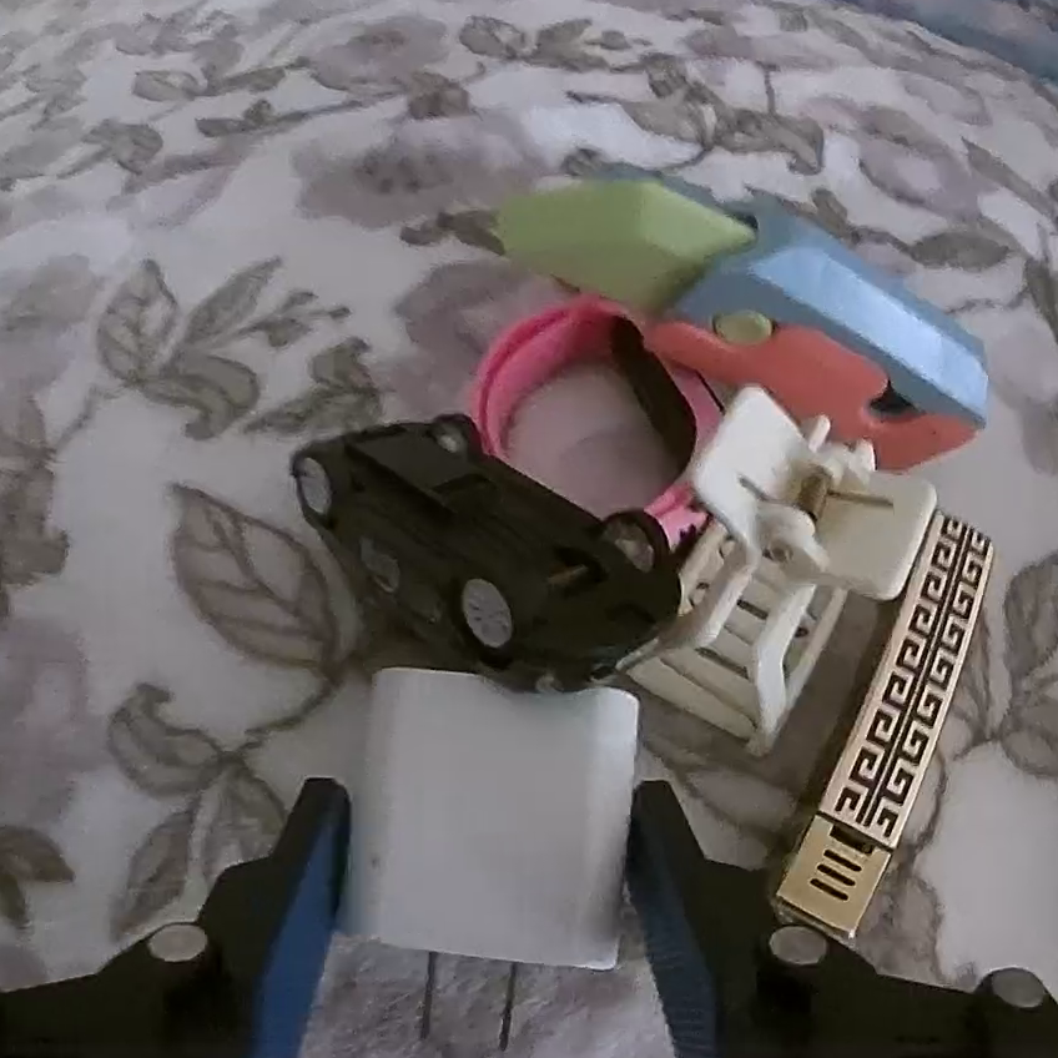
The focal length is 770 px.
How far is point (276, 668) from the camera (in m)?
0.14
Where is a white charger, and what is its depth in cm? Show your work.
Position in the image: (488, 800)
Edges: (353, 805), (626, 831)
Span in the image = √((626 - 353)² + (831 - 805)²) = 274 px
Actual span ≈ 4.1 cm
Distance = focal length × actual span / span in the image = 770 × 4.1 / 274 = 11.5 cm
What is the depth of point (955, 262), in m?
0.18
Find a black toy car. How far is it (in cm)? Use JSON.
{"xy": [488, 564], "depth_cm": 11.0}
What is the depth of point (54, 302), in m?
0.20
